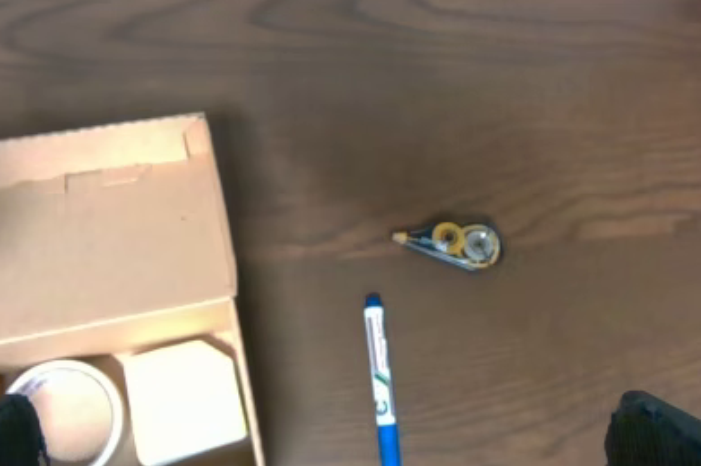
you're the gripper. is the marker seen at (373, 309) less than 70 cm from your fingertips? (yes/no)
yes
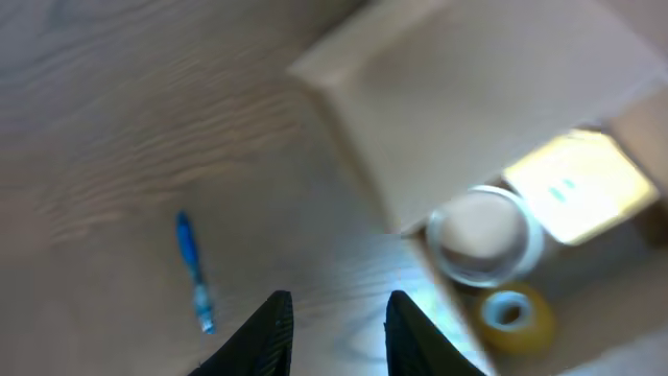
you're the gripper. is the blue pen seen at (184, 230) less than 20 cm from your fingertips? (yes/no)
no
